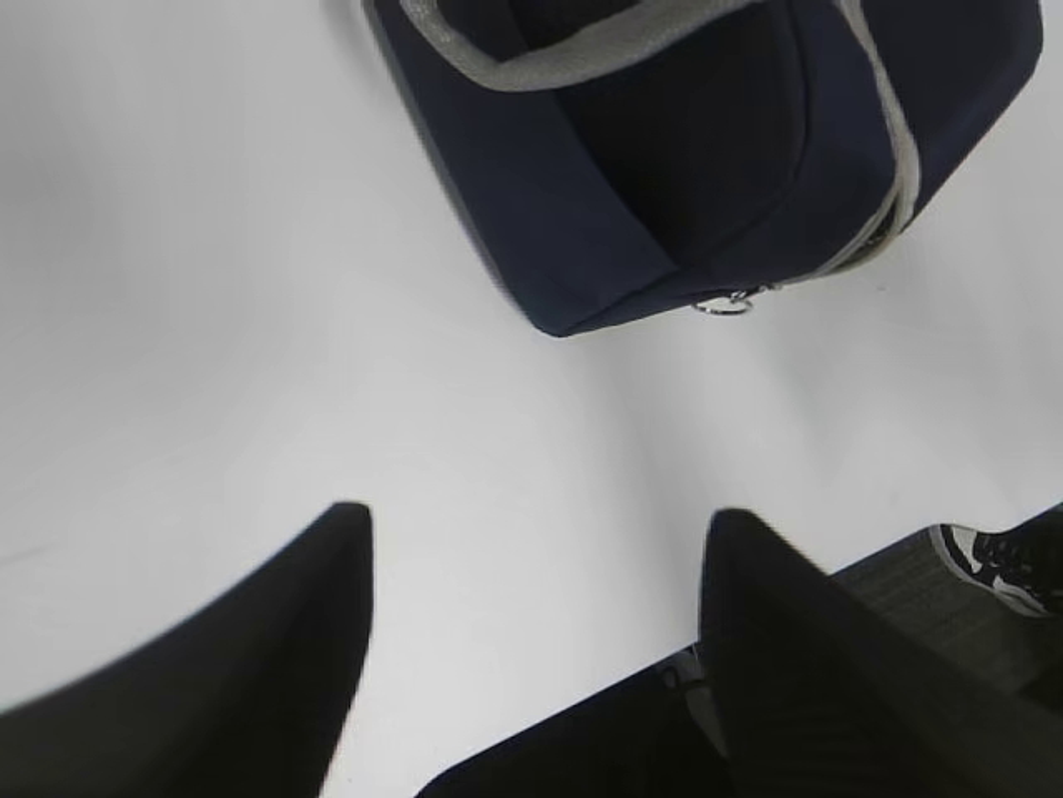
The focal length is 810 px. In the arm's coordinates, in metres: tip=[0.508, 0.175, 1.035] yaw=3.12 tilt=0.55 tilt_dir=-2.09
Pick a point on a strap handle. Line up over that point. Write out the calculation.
Strap handle: at (533, 65)
Spot straight below the gripper: (374, 500)
Offset right in the image: about 0.031 m
Offset up in the image: about 0.143 m
Image right, in the arm's axes = (cos(yaw), sin(yaw)) = (cos(3.12), sin(3.12)) = (-1.000, 0.022)
Image up, in the arm's axes = (-sin(yaw), cos(yaw)) = (-0.022, -1.000)
Move = offset right * image right + offset up * image up = 0.031 * (-1.000, 0.022) + 0.143 * (-0.022, -1.000) = (-0.034, -0.142) m
Goal = tip + move = (0.508, 0.175) + (-0.034, -0.142) = (0.474, 0.033) m
Distance to move = sqrt((-0.034)^2 + (-0.142)^2) = 0.146 m
Lined up before the move (within 0.02 m)? 0.146 >= 0.02, so no
